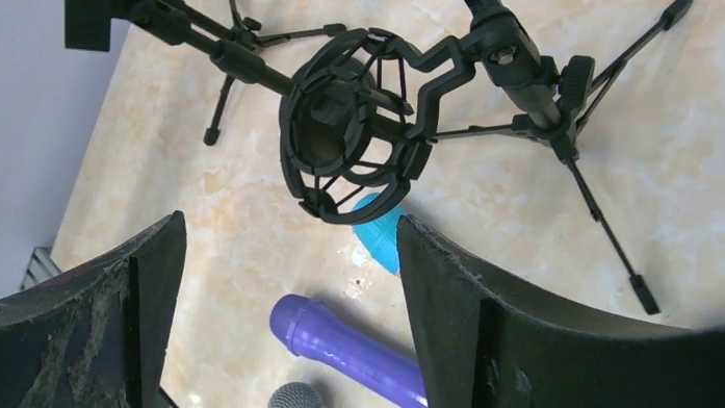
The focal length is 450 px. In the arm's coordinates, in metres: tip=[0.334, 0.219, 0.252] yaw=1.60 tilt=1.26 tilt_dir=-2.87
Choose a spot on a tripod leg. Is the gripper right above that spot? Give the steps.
Tripod leg: pixel (647, 301)
Spot straight below the gripper: (491, 267)
Gap right in the picture ≈ 0.090 m
Gap up in the picture ≈ -0.025 m
Picture right, in the arm's axes = (cos(yaw), sin(yaw)) = (cos(1.60), sin(1.60)) = (-0.029, 1.000)
Picture up, in the arm's axes = (-sin(yaw), cos(yaw)) = (-1.000, -0.029)
Move = gap right × picture right + gap up × picture up = 0.090 × (-0.029, 1.000) + (-0.025) × (-1.000, -0.029) = (0.022, 0.091) m
Target = tip + move = (0.334, 0.219) + (0.022, 0.091) = (0.356, 0.310) m
Distance to move = √(0.022² + 0.091²) = 0.094 m
Lined up (within 0.02 m)? 0.094 ≥ 0.02, so no
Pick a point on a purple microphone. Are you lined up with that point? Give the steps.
Purple microphone: pixel (319, 337)
Spot straight below the gripper: (491, 267)
Gap right in the picture ≈ -0.129 m
Gap up in the picture ≈ -0.051 m
Picture right, in the arm's axes = (cos(yaw), sin(yaw)) = (cos(1.60), sin(1.60)) = (-0.029, 1.000)
Picture up, in the arm's axes = (-sin(yaw), cos(yaw)) = (-1.000, -0.029)
Move = gap right × picture right + gap up × picture up = -0.129 × (-0.029, 1.000) + (-0.051) × (-1.000, -0.029) = (0.055, -0.128) m
Target = tip + move = (0.334, 0.219) + (0.055, -0.128) = (0.389, 0.091) m
Distance to move = √(0.055² + (-0.128)²) = 0.139 m
Lined up (within 0.02 m)? 0.139 ≥ 0.02, so no
